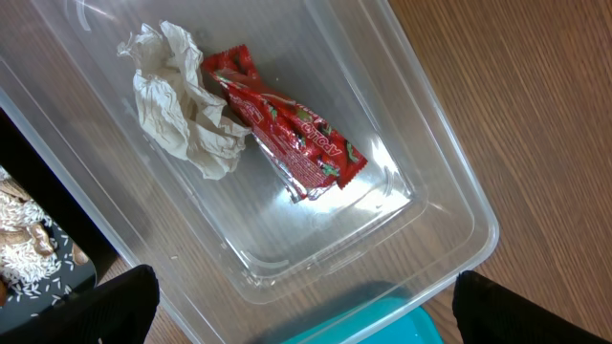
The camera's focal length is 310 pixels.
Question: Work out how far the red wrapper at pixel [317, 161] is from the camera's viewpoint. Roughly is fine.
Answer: roughly 22 cm

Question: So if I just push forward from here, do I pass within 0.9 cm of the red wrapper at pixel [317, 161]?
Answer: no

